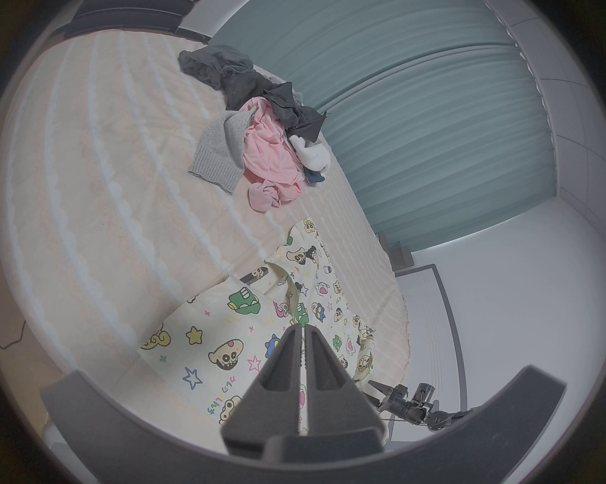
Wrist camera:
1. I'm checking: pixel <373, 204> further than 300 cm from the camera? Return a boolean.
False
